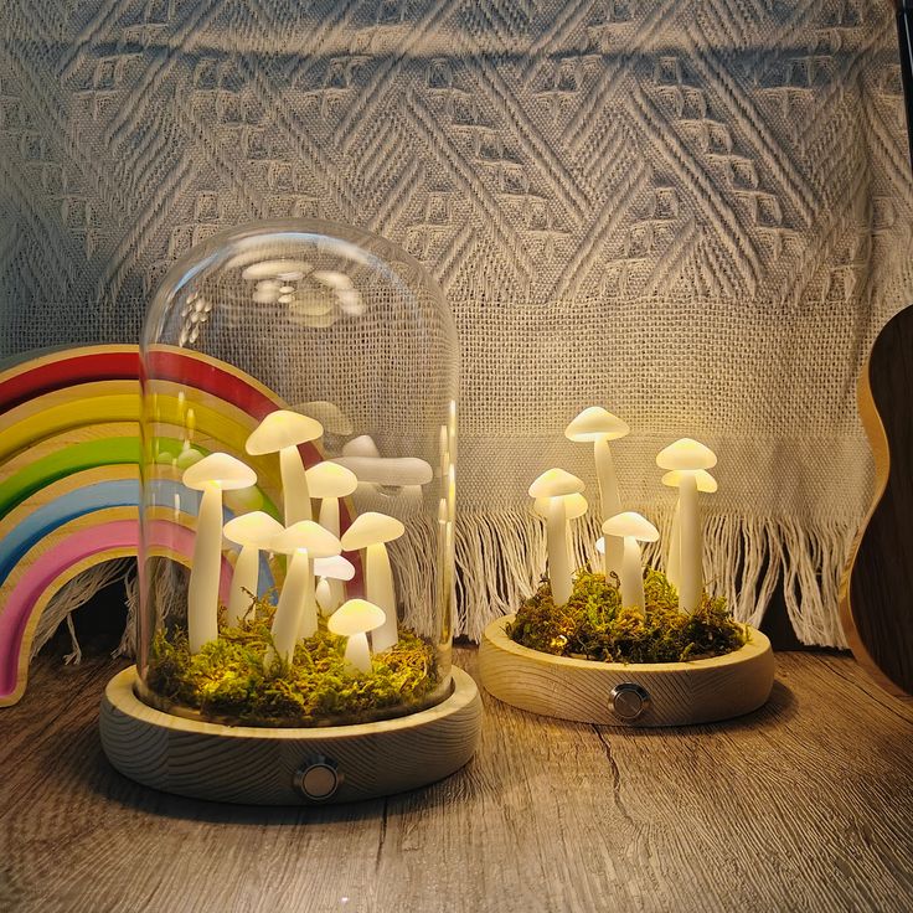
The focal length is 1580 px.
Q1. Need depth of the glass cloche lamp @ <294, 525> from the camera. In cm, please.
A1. 50 centimetres

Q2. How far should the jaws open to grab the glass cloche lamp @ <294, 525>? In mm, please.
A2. 103 millimetres

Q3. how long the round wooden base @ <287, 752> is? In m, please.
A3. 0.11 metres

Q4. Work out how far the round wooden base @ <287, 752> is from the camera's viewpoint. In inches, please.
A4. 19 inches

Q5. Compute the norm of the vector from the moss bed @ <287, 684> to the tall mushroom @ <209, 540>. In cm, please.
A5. 6 centimetres

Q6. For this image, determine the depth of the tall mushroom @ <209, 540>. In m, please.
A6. 0.52 metres

